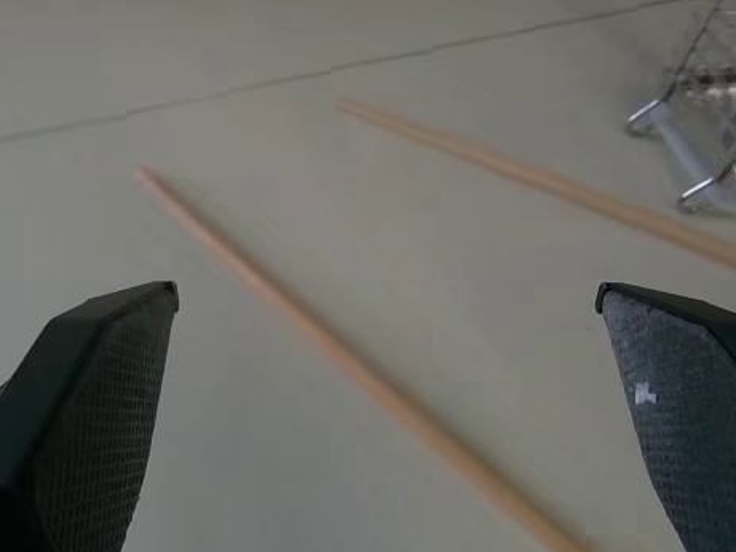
Depth-wise, how much farther is point [224, 233] than the outer chopstick at [347, 356]? (in centimeters) Round it.
Approx. 4 centimetres.
Measure how far the outer chopstick at [347, 356] and point [530, 492] are from each other. (in centimeters) Round it.
Approx. 7 centimetres.
What's the distance to point [530, 492] from the camera position? (in centimeters) Round it.
Approx. 20 centimetres.
Camera distance of point [728, 511]? (in centimeters) Round it.
Approx. 7 centimetres.
